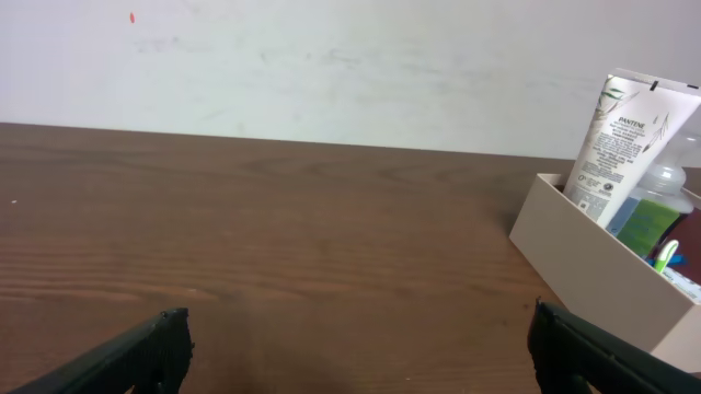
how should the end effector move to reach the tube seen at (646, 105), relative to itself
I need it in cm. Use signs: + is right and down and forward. [+26.3, -0.8, +24.9]
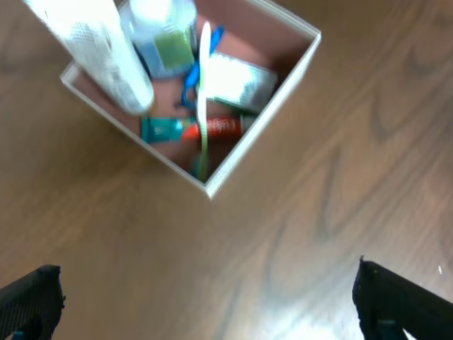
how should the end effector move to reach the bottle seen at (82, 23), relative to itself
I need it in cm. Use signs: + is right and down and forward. [-8.7, -7.1, +17.9]
